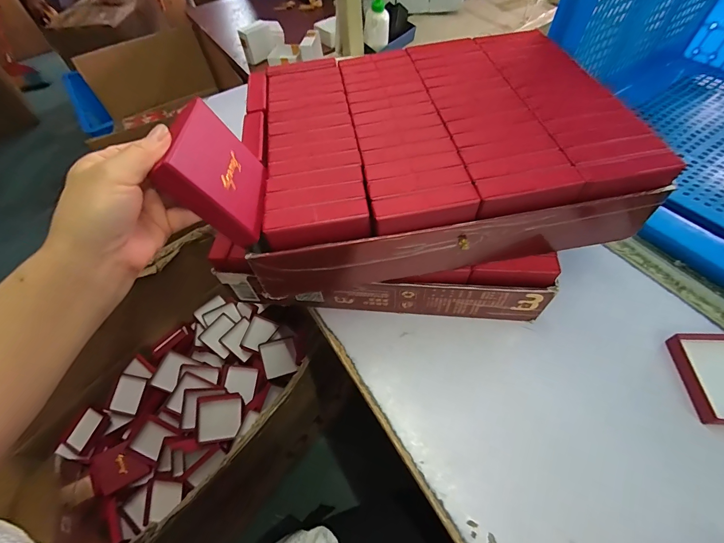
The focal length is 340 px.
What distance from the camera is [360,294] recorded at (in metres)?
0.410

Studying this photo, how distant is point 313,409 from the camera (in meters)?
0.782

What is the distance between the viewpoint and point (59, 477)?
748mm

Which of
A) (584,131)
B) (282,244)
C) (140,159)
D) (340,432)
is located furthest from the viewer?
(340,432)

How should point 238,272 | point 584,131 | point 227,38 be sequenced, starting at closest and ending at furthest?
1. point 584,131
2. point 238,272
3. point 227,38

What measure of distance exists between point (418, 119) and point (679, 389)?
0.401m

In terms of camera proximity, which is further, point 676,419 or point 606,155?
point 676,419

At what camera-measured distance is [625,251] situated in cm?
46.9

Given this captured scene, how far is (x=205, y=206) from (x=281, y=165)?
0.309ft

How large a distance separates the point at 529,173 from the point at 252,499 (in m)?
0.863

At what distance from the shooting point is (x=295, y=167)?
325 millimetres

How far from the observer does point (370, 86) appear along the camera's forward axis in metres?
0.396

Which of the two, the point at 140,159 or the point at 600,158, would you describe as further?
the point at 600,158

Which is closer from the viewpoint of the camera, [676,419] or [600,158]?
[600,158]

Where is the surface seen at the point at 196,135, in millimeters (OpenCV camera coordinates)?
(-128, -105, 261)

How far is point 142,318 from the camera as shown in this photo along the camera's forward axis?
987 mm

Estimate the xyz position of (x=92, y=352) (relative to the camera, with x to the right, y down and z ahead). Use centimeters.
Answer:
(-73.7, 22.2, 92.3)

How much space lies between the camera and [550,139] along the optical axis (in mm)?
323

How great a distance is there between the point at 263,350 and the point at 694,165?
922 mm

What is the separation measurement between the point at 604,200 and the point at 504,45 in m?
0.257

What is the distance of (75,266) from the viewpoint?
20.4cm

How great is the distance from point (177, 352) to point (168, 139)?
0.822 m

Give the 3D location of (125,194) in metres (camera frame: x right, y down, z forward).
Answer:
(-0.150, -0.049, 0.215)
